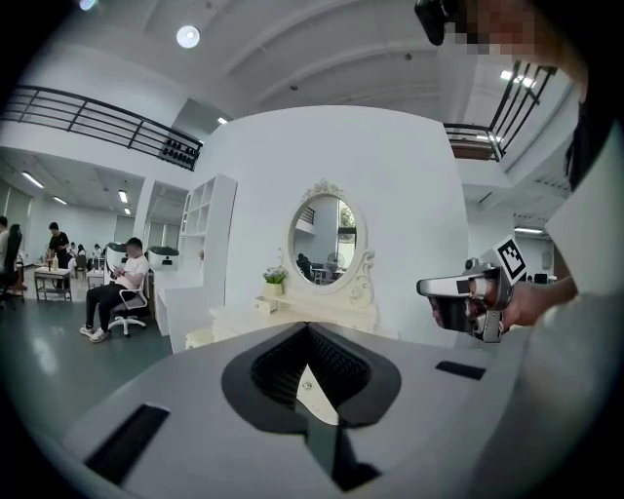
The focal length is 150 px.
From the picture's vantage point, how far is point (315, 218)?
3.183 ft

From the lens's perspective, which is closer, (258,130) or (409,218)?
(409,218)

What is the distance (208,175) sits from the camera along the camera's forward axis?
82.05 inches

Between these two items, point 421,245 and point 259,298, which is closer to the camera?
point 421,245

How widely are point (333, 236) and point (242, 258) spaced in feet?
2.927

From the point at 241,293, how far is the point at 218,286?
325 mm

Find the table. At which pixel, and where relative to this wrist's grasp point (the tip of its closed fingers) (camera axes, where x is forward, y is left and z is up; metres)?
[292,314], offset (0.736, 0.110, -0.338)

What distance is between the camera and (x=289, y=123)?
3.965 ft

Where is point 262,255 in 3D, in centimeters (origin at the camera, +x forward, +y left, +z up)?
(115.3, 37.9, -4.8)

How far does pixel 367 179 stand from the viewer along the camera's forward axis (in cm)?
79.6

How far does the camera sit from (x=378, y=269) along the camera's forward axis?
72.8cm

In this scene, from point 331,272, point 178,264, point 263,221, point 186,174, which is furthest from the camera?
point 186,174

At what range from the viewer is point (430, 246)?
24.34 inches

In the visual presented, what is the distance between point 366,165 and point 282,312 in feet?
3.454

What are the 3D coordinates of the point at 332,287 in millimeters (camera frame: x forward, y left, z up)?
(829, -134, -221)

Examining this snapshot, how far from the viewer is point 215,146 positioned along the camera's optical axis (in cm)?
216.9

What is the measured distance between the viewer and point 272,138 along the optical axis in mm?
1295

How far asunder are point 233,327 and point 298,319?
0.350 metres
